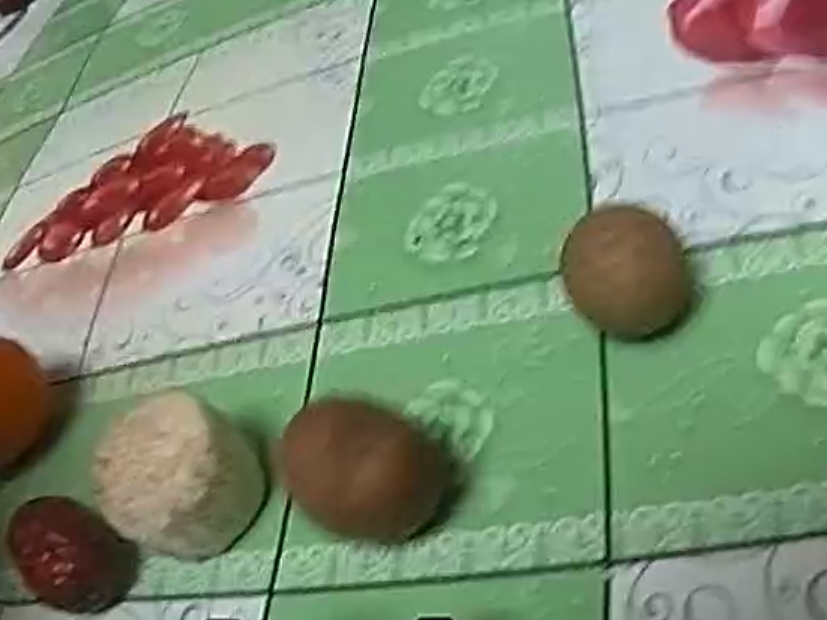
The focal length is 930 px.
Is the brown round fruit at (626, 272) under 0.97 centimetres wide? True or false? False
Should the brown round fruit at (626, 272) go left or right if it is to be horizontally centred in this photo? Left
